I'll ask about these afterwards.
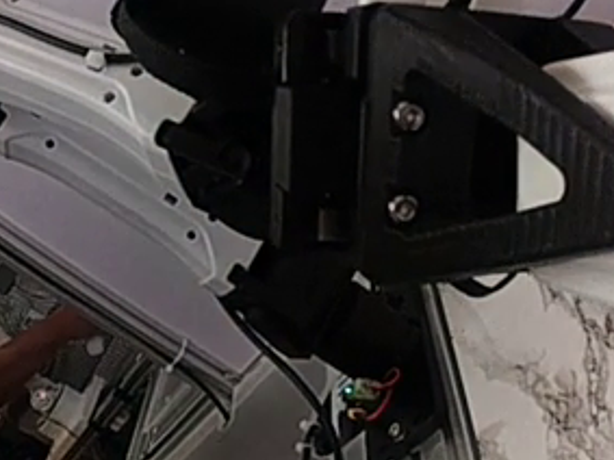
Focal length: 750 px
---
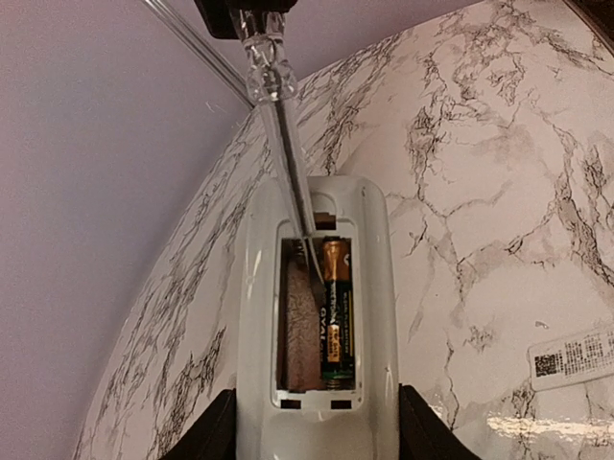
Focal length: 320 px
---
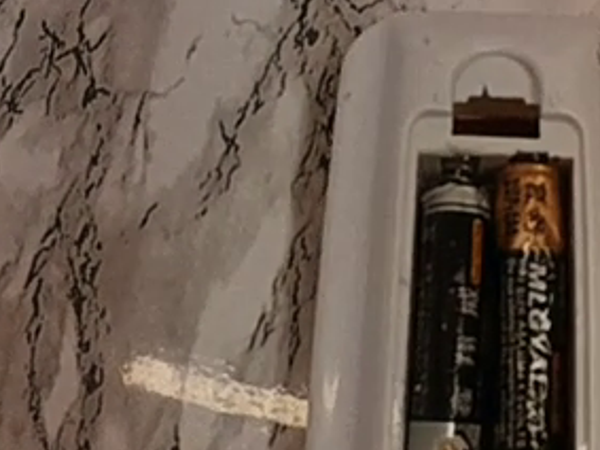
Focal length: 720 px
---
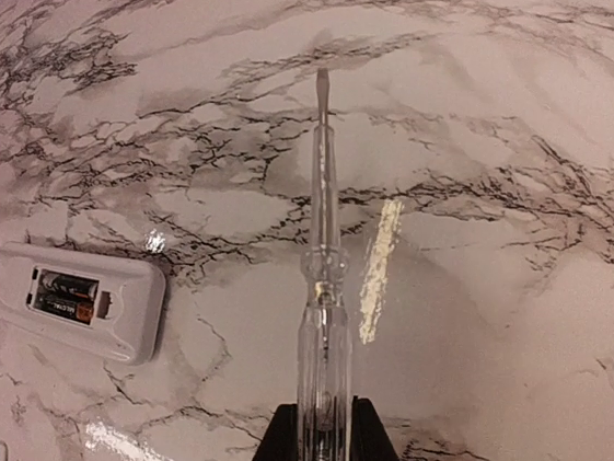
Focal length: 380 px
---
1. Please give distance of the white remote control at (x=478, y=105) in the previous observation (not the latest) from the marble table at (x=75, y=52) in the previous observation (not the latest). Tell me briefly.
Around 8.6cm, point to point.
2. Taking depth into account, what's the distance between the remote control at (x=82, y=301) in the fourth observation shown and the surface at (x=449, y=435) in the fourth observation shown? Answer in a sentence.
I'd say 17.2cm.
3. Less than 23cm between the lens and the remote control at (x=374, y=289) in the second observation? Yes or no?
yes
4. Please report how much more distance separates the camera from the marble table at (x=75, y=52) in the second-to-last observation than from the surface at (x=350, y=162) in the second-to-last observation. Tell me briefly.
4.1cm, approximately.
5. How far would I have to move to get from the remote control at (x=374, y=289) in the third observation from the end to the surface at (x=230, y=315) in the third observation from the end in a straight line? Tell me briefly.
Around 25.0cm.
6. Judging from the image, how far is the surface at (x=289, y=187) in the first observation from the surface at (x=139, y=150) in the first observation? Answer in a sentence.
They're about 17.4cm apart.
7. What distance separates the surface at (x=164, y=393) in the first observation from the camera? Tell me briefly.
Roughly 106.7cm from the viewpoint.
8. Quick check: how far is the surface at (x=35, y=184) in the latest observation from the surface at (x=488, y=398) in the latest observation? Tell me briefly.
Around 29.5cm.
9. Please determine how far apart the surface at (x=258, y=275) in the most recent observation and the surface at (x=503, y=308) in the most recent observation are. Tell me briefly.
10.7cm or so.
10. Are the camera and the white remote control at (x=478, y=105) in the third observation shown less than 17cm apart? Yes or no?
yes
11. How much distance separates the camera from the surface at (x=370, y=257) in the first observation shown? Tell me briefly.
Close to 17.5cm.
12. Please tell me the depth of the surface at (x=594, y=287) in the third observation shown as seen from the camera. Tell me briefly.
8.6cm from the camera.
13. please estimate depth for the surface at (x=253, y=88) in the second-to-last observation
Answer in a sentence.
The depth is 12.9cm.
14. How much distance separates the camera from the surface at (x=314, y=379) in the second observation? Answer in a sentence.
It's roughly 8.7cm from the lens.
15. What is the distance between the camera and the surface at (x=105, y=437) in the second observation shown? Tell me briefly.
33.5cm or so.
